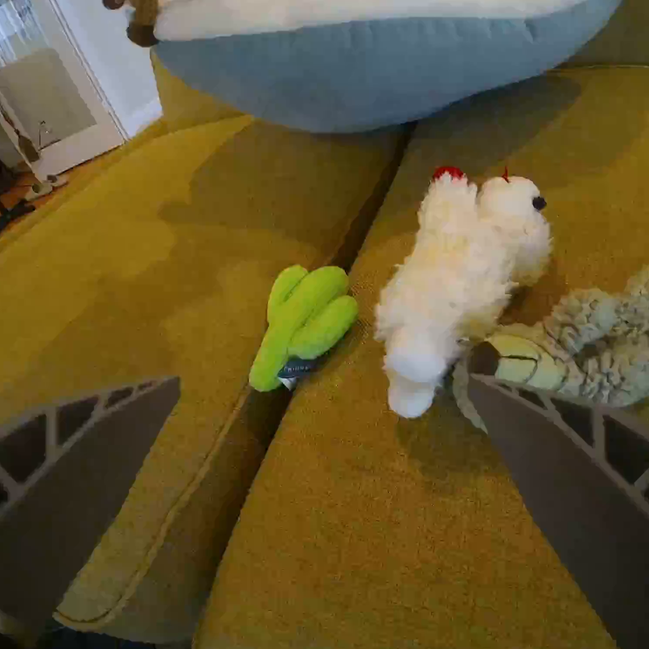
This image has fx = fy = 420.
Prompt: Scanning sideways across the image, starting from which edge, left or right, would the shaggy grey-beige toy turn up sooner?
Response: right

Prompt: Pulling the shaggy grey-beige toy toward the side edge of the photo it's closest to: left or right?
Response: right

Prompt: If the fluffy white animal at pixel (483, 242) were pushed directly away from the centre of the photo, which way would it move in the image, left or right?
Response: right

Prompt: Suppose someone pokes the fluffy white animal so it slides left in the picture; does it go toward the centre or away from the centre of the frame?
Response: toward the centre

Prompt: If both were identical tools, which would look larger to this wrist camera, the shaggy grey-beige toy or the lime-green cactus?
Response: the shaggy grey-beige toy

